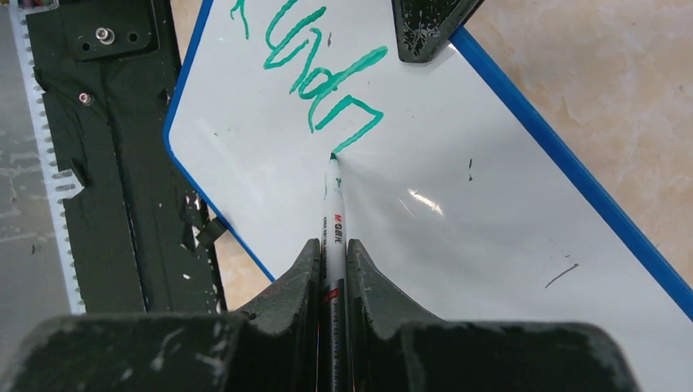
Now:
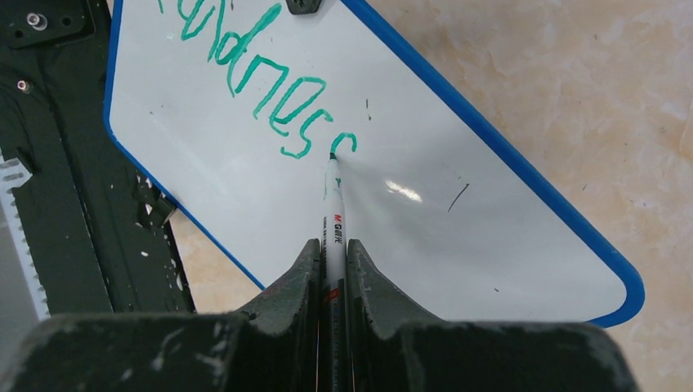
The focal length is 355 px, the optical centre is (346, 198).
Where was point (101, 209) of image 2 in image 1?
[147, 227]
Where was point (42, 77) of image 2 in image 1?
[103, 90]
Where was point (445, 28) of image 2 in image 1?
[518, 69]
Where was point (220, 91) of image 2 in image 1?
[296, 125]
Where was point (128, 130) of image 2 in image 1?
[188, 147]
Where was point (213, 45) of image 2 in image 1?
[299, 78]
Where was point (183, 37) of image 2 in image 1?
[266, 65]
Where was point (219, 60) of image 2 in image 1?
[303, 94]
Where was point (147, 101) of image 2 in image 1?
[213, 126]
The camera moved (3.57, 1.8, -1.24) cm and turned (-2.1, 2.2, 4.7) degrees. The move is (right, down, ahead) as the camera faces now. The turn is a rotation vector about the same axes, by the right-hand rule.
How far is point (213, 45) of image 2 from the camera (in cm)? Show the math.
In image 1: (299, 78)
Lens distortion: small
Without the rotation = (299, 78) rotated by (2.1, -2.2, -4.7) degrees = (274, 67)
Shift in x = 274 - 213 = 61 px
Pixels from centre = 274 - 346 = -72 px
Depth = (focal length × move right - pixels from centre × move ahead) / shift = (355 × 3.57 - (-72) × (-1.24)) / 61 = (1267.35 - 89.28) / 61 = 1178.07 / 61 = 19.3 cm
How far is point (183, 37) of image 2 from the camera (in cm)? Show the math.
In image 1: (266, 65)
Lens distortion: small
Without the rotation = (266, 65) rotated by (2.1, -2.2, -4.7) degrees = (239, 56)
Shift in x = 239 - 183 = 56 px
Pixels from centre = 239 - 346 = -107 px
Depth = (focal length × move right - pixels from centre × move ahead) / shift = (355 × 3.57 - (-107) × (-1.24)) / 56 = (1267.35 - 132.68) / 56 = 1134.67 / 56 = 20.3 cm
